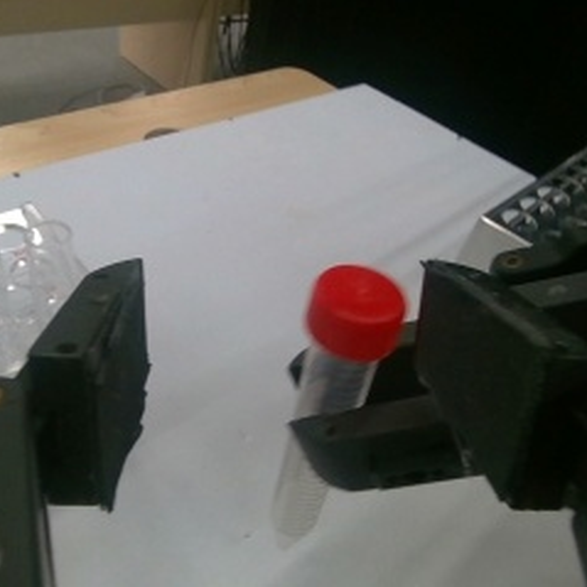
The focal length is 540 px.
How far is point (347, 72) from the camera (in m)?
1.27
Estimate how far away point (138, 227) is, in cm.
35.2
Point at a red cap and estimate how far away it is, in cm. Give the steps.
Position in the image: (357, 308)
Opposite edges: (310, 302), (400, 324)
Span in pixels = sqrt((400 - 310)**2 + (324 - 302)**2) = 93 px
True span ~ 1.9 cm
Distance = focal length * true span / span in pixels = 540 * 1.9 / 93 = 11.0 cm
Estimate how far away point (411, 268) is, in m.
0.36
